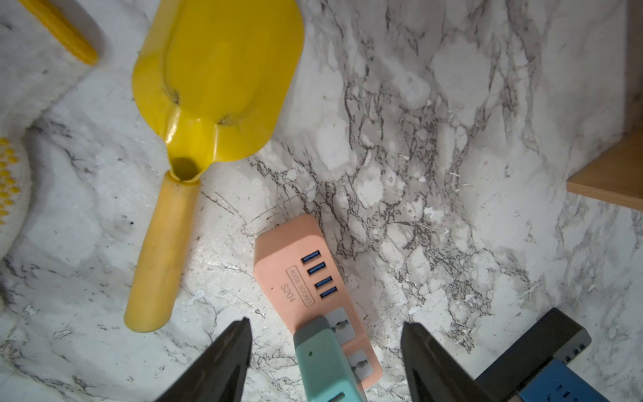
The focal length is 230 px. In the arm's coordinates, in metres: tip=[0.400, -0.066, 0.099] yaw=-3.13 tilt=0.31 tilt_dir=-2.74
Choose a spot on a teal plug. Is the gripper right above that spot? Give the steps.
Teal plug: at (323, 362)
Where the gripper would land: (300, 259)
Error right in the image ≈ 0.006 m
Error up in the image ≈ -0.048 m
Image right, in the arm's axes = (cos(yaw), sin(yaw)) = (cos(-3.13), sin(-3.13)) = (-1.000, -0.012)
Image up, in the arm's axes = (-sin(yaw), cos(yaw)) = (0.012, -1.000)
Move = error right * image right + error up * image up = 0.006 * (-1.000, -0.012) + (-0.048) * (0.012, -1.000) = (-0.007, 0.048) m
Target = tip + move = (0.400, -0.066) + (-0.007, 0.048) = (0.393, -0.018) m
Distance to move = sqrt((-0.007)^2 + 0.048^2) = 0.049 m
Lined up (within 0.02 m)? 0.049 >= 0.02, so no
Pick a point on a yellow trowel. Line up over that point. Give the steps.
Yellow trowel: at (216, 80)
Where the gripper would land: (300, 259)
Error right in the image ≈ -0.036 m
Error up in the image ≈ 0.095 m
Image right, in the arm's axes = (cos(yaw), sin(yaw)) = (cos(-3.13), sin(-3.13)) = (-1.000, -0.012)
Image up, in the arm's axes = (-sin(yaw), cos(yaw)) = (0.012, -1.000)
Move = error right * image right + error up * image up = -0.036 * (-1.000, -0.012) + 0.095 * (0.012, -1.000) = (0.037, -0.095) m
Target = tip + move = (0.400, -0.066) + (0.037, -0.095) = (0.437, -0.161) m
Distance to move = sqrt(0.037^2 + (-0.095)^2) = 0.102 m
Lined up before moving (within 0.02 m)? 0.102 >= 0.02, so no
